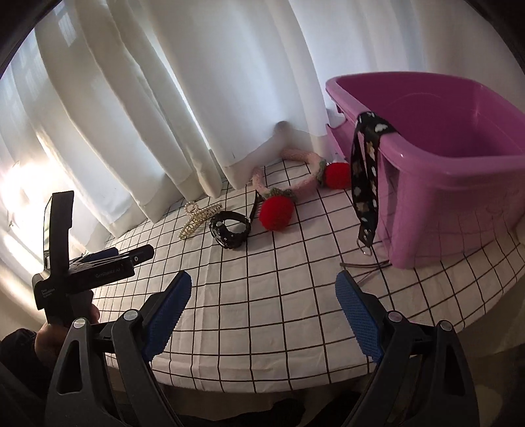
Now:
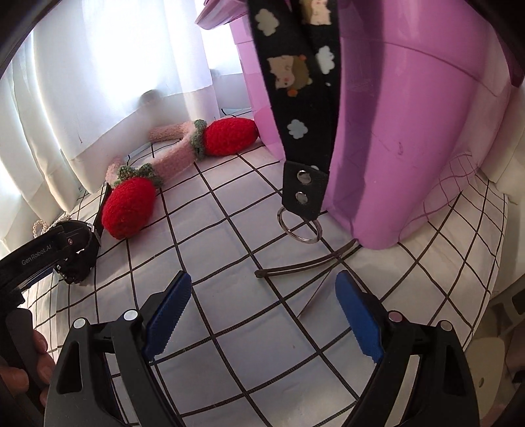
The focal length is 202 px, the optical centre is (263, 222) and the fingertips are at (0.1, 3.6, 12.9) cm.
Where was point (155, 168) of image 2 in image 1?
[293, 192]
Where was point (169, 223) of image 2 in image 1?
[300, 227]
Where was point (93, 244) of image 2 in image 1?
[248, 229]
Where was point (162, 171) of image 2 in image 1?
[297, 194]
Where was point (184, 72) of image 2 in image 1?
[311, 121]
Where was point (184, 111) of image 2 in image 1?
[309, 144]
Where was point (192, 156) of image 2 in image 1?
[316, 185]
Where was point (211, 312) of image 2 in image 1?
[315, 276]
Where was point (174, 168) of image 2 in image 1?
[305, 192]
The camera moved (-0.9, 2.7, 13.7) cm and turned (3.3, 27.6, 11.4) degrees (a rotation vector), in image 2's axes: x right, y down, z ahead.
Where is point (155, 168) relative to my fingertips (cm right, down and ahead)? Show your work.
Match in image 1: (293, 192)
Lens distortion: too large to triangulate
Depth by eye ≈ 17.0 cm
Right of the camera ≈ -10.5 cm
Down from the camera ≈ -5.2 cm
Offset = (right, down, depth) - fingertips = (-10.5, -5.2, 17.0) - (0.1, 3.6, 12.9) = (-10.6, -8.8, 4.1) cm
Between the fingers? no
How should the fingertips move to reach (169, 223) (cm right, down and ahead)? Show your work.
Match in image 1: (300, 227)
Lens distortion: too large to triangulate
Depth by eye ≈ 15.2 cm
Right of the camera ≈ -7.7 cm
Down from the camera ≈ 0.0 cm
Offset = (right, down, depth) - fingertips = (-7.7, 0.0, 15.2) - (0.1, 3.6, 12.9) = (-7.8, -3.6, 2.3) cm
Between the fingers? no
